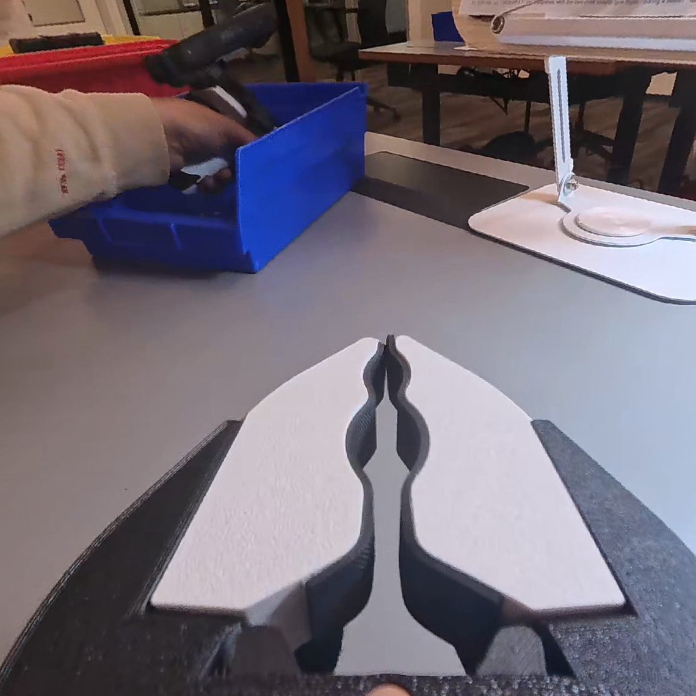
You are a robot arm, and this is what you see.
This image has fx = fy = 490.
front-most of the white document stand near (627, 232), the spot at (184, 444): the spot at (184, 444)
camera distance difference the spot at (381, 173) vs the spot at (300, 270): 8.1 in
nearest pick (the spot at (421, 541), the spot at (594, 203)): the spot at (421, 541)
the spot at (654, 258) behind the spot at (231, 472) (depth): 11.5 in
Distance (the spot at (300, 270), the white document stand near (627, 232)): 11.1 in
